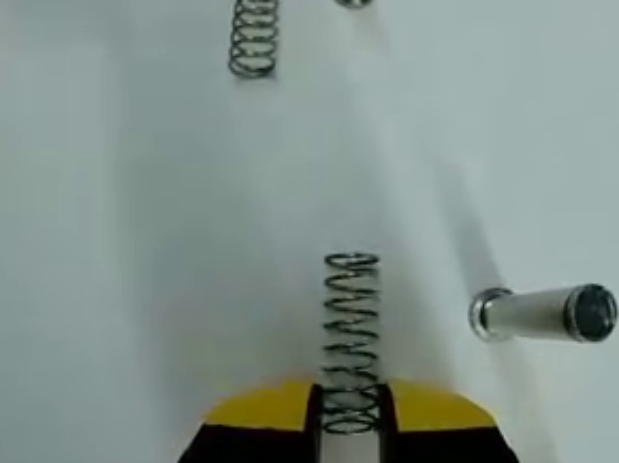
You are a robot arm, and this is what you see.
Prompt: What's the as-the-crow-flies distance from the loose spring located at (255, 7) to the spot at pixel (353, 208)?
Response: approx. 8.4 cm

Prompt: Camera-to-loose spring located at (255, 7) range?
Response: approx. 15.2 cm

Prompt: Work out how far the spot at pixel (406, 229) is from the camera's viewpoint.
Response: approx. 13.5 cm

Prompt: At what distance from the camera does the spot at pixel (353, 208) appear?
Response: approx. 13.7 cm

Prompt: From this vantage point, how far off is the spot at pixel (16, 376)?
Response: approx. 13.1 cm

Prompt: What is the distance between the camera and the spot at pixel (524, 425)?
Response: approx. 12.2 cm

